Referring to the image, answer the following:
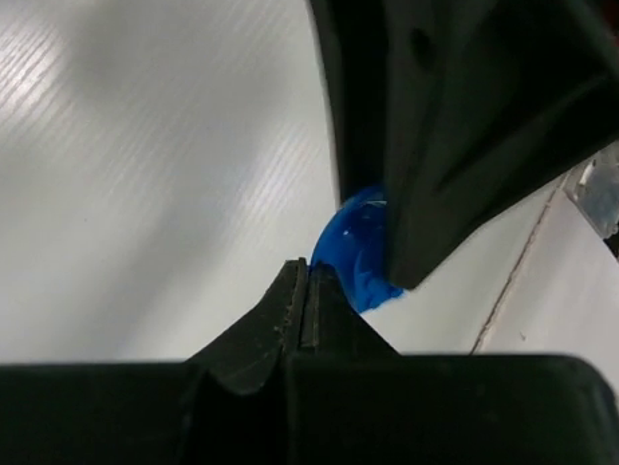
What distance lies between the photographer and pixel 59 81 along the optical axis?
0.776ft

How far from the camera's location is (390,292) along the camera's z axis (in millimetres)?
157

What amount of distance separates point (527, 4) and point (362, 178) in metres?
0.066

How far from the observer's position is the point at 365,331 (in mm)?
94

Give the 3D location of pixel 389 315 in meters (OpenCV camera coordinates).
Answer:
(0.054, 0.056, 0.357)

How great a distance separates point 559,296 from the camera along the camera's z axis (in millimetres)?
449

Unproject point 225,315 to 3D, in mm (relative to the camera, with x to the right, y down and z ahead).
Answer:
(-46, 46, 297)

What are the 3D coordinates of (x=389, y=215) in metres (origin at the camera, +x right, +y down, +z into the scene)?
(0.021, -0.005, 0.136)

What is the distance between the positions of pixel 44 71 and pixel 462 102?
19.8 cm

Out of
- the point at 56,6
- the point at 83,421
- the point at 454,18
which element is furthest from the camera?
the point at 56,6

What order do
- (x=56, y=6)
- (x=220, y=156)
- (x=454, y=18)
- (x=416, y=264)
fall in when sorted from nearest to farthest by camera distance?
(x=454, y=18) → (x=416, y=264) → (x=56, y=6) → (x=220, y=156)

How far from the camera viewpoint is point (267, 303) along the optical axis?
0.112 metres

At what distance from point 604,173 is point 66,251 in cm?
43.0

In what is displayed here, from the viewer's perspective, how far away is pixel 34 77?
232 millimetres

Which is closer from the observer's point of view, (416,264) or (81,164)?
(416,264)

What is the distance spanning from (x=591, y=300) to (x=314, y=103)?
1.118ft

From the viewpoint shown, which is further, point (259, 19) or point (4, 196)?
point (259, 19)

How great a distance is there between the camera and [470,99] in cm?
11.3

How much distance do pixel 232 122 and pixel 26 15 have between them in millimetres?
104

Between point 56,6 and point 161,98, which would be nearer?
point 56,6

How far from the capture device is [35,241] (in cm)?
24.3

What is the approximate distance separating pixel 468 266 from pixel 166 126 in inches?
9.52

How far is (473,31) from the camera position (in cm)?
9.7
